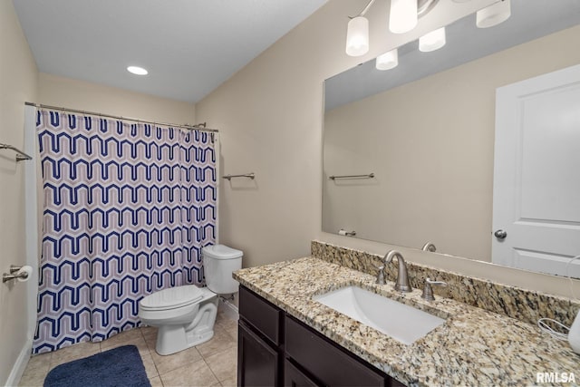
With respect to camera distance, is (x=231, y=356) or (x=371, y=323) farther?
(x=231, y=356)

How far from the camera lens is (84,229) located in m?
2.10

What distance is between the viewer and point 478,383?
0.58 metres

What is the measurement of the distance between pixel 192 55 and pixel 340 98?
55.0 inches

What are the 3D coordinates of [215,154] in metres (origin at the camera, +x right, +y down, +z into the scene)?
(-0.77, -0.40, 2.74)

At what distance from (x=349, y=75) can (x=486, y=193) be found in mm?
901

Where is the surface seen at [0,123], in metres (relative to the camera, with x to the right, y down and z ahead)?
(-1.44, -0.35, 1.33)

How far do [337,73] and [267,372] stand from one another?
60.1 inches

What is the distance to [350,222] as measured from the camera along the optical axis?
1.46m

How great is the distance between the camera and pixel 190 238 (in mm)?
2586

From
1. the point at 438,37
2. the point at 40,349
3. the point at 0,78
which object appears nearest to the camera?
the point at 438,37

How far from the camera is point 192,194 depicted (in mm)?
2594

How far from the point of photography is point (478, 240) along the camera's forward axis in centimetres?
100

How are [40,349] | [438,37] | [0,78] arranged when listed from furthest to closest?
[40,349], [0,78], [438,37]

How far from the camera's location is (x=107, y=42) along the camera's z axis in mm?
1975

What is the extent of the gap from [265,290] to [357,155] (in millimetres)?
839

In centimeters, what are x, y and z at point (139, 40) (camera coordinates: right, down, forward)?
(-111, -112, 195)

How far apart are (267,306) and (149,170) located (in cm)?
185

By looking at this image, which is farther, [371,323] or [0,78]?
[0,78]

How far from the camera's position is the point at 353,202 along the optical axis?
4.78 ft

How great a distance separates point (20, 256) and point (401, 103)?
2.50 m

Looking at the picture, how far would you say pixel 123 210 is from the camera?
7.41 ft

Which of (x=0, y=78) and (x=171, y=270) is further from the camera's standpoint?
(x=171, y=270)
